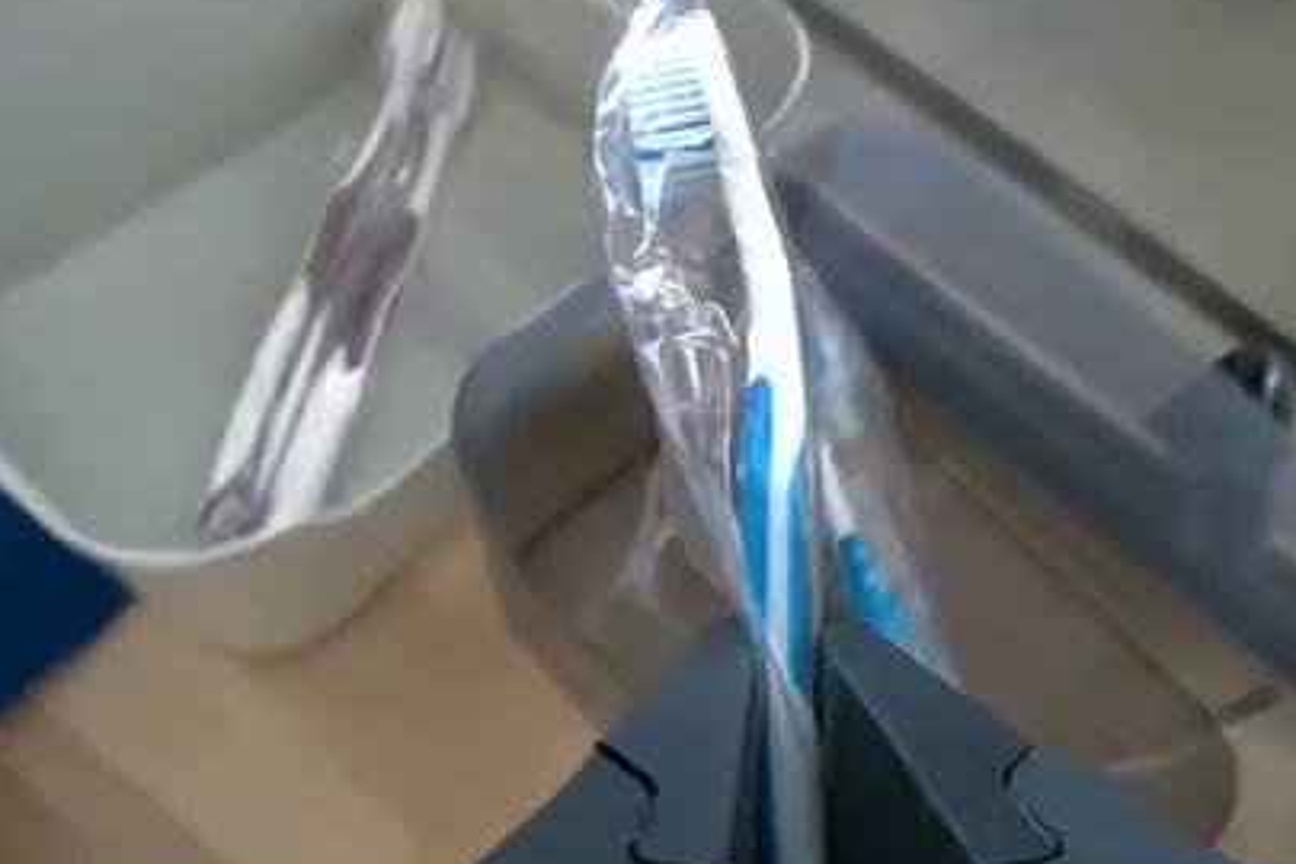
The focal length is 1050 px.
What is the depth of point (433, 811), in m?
0.23
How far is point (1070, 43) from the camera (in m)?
1.77
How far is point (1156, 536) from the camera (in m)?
0.28
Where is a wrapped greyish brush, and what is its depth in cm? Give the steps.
Location: (334, 257)
Edge pixels: (308, 253), (401, 287)
Apparent size = sqrt((401 - 308)^2 + (287 - 253)^2) = 99 px
Actual size ≈ 2.4 cm
Depth = focal length * actual size / apparent size = 1050 * 2.4 / 99 = 25.5 cm
